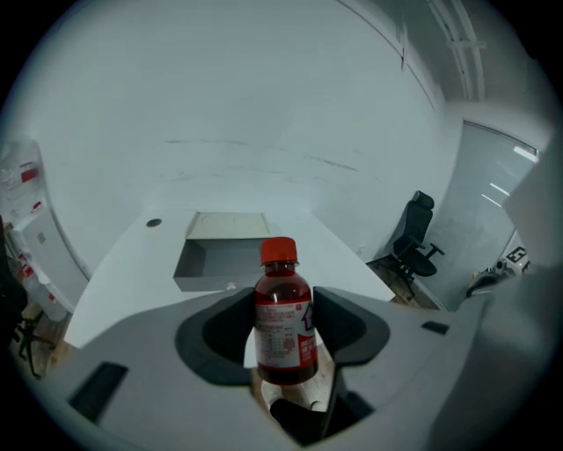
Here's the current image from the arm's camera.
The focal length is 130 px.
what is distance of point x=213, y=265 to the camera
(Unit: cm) Its depth is about 31.0 cm.
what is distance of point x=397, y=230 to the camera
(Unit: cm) Its depth is about 139.2 cm.
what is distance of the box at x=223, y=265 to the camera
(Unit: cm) Its depth is about 31.8 cm.
